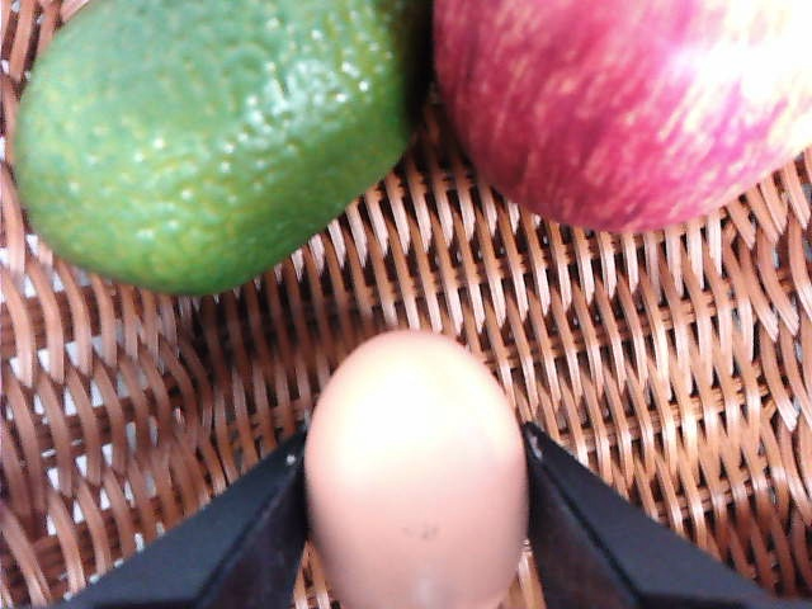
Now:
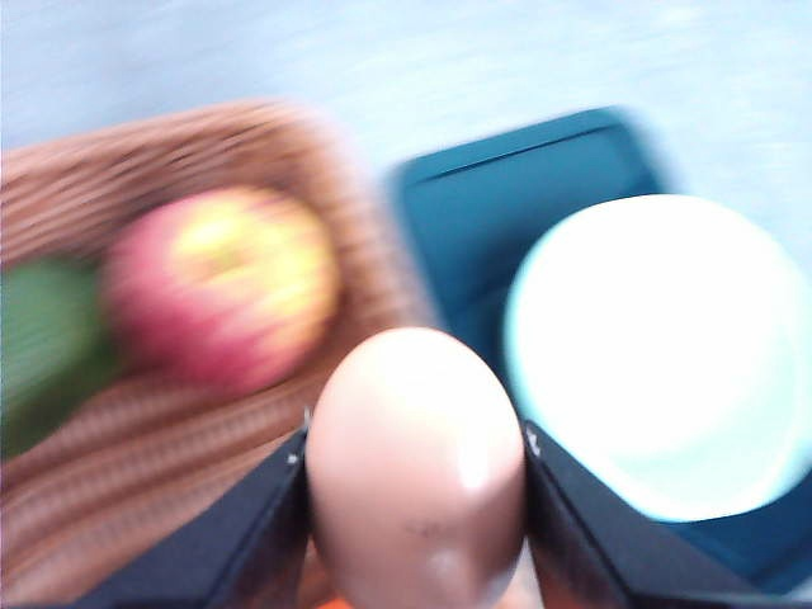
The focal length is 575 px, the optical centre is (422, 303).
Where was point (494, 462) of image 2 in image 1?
moved
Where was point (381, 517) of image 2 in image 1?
moved
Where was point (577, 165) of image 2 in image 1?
out of view
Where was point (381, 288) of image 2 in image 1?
out of view
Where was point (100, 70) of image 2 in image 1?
out of view
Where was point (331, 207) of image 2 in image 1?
out of view
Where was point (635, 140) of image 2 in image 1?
out of view
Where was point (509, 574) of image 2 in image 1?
moved
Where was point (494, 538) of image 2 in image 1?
moved
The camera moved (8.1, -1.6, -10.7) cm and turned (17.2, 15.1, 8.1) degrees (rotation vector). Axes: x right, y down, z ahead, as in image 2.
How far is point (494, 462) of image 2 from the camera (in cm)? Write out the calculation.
In image 1: it moved, so can't triangulate
Depth by eye ~ 10.3 cm
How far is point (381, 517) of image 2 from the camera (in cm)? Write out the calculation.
In image 1: it moved, so can't triangulate
Depth by eye ~ 9.8 cm
